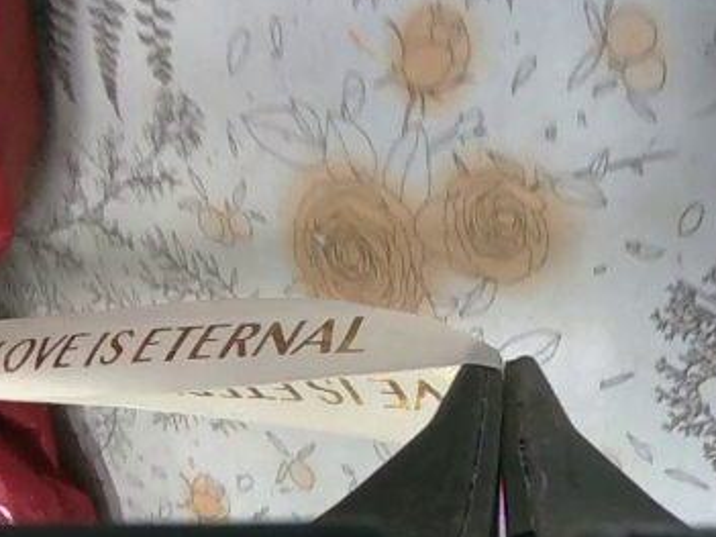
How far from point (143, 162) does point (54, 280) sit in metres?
0.07

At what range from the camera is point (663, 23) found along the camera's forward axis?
15.6cm

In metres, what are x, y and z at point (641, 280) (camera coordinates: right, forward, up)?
(0.059, 0.177, -0.003)

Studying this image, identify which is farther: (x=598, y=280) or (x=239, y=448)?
(x=239, y=448)

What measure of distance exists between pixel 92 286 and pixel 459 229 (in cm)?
13.9

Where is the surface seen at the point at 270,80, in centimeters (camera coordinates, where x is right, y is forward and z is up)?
(-2.0, 21.9, 4.5)

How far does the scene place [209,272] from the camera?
0.26 meters

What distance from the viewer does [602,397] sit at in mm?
192

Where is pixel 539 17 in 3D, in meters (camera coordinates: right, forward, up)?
(0.036, 0.171, 0.050)

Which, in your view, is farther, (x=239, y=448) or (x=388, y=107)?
(x=239, y=448)

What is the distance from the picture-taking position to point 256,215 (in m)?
0.24

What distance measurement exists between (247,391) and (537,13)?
9.2 centimetres

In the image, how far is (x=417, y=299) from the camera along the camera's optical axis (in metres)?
0.21

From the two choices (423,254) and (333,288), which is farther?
(333,288)

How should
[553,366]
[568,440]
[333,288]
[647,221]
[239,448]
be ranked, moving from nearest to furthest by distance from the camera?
[568,440], [647,221], [553,366], [333,288], [239,448]

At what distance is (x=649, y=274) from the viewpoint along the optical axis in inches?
6.90

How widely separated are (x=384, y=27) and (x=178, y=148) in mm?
77

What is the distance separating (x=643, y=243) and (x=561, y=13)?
0.05 meters

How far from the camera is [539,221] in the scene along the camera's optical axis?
187 mm

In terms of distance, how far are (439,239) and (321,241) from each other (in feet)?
0.12

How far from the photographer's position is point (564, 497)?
3.25 inches

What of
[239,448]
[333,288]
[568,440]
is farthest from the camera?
[239,448]

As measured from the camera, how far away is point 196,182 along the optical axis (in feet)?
0.81
